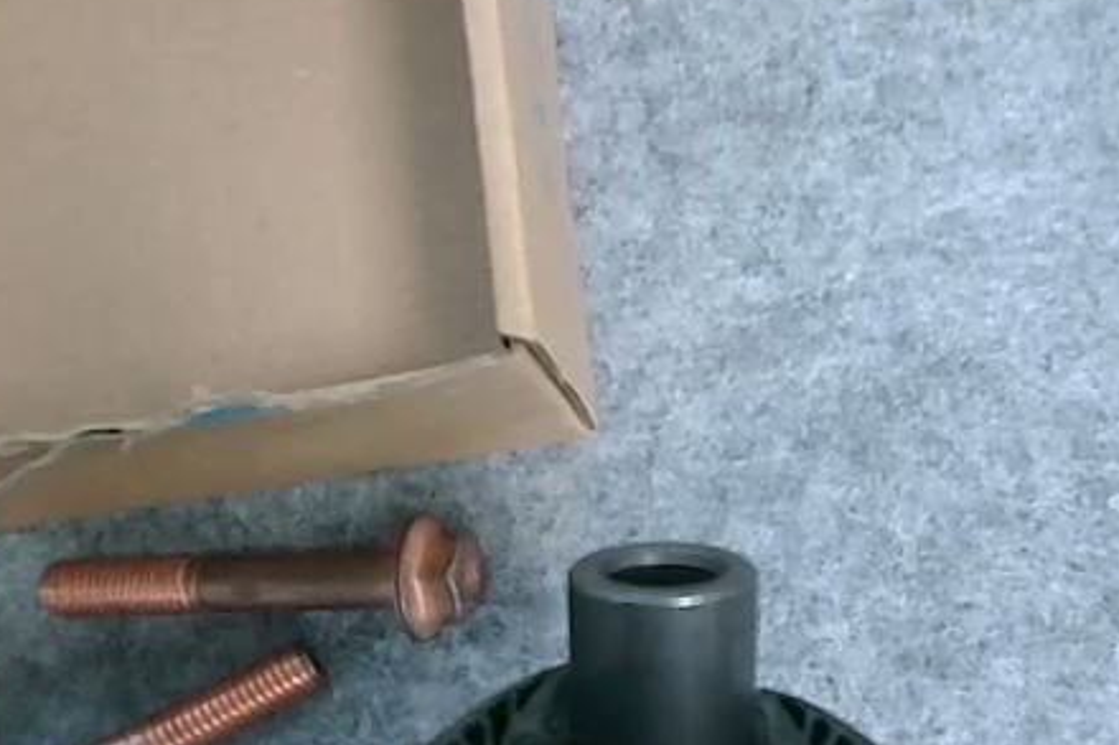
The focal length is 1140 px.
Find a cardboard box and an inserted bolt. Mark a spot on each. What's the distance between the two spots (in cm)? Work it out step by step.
Cardboard box: at (227, 199), depth ≈ 21.2 cm
Inserted bolt: at (425, 578), depth ≈ 18.3 cm
Gap across the image ≈ 8.1 cm
Depth gap = 21.2 - 18.3 = 2.9 cm
Straight-line distance = √(gap across the image² + depth gap²) = √(8.1² + 2.9²) = 8.6 cm
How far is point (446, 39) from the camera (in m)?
0.22
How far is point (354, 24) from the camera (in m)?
0.22
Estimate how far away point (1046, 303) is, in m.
0.20
